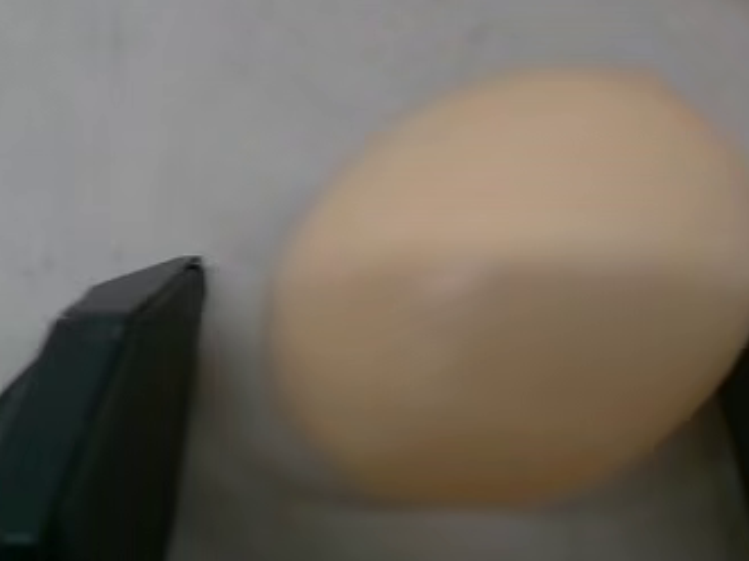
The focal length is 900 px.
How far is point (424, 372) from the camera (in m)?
0.074
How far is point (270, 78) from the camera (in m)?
0.115
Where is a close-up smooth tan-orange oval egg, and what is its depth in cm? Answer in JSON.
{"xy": [526, 292], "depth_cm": 7.3}
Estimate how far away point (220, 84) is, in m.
0.114
